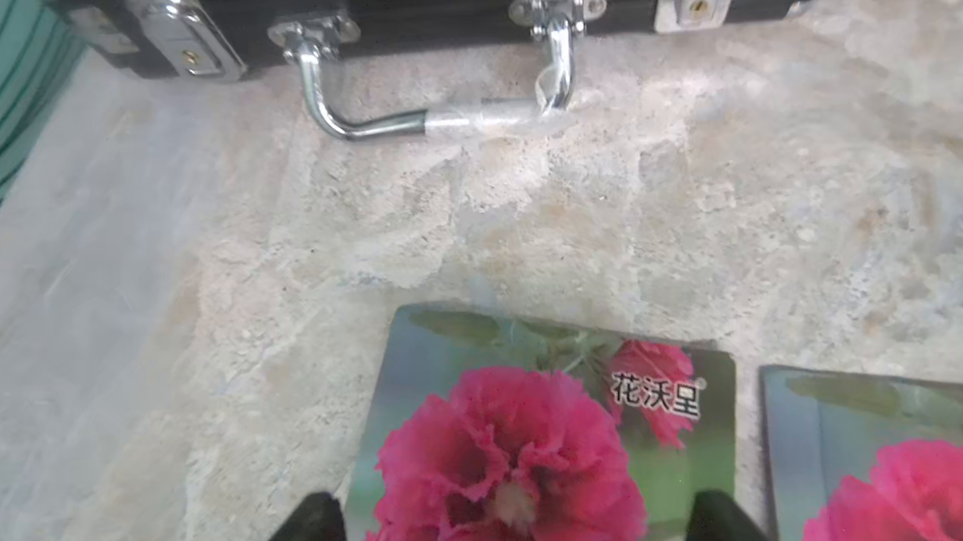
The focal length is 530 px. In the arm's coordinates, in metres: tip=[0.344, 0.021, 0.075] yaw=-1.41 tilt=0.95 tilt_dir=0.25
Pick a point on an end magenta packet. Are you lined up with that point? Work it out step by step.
End magenta packet: pixel (545, 448)
Going straight down, the gripper lands at: (539, 508)
Offset right in the image: about 0.003 m
Offset up in the image: about 0.016 m
Image right, in the arm's axes = (cos(yaw), sin(yaw)) = (cos(-1.41), sin(-1.41)) = (0.160, -0.987)
Image up, in the arm's axes = (-sin(yaw), cos(yaw)) = (0.987, 0.160)
Move = offset right * image right + offset up * image up = 0.003 * (0.160, -0.987) + 0.016 * (0.987, 0.160) = (0.016, 0.000) m
New position = tip + move = (0.344, 0.021) + (0.016, 0.000) = (0.360, 0.021) m
Distance to move = sqrt(0.016^2 + 0.000^2) = 0.016 m
Lined up (within 0.02 m)? 0.016 < 0.02, so yes
